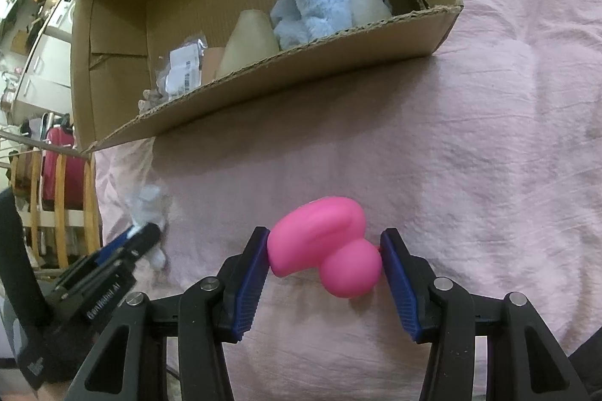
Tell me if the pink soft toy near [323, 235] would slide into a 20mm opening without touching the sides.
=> no
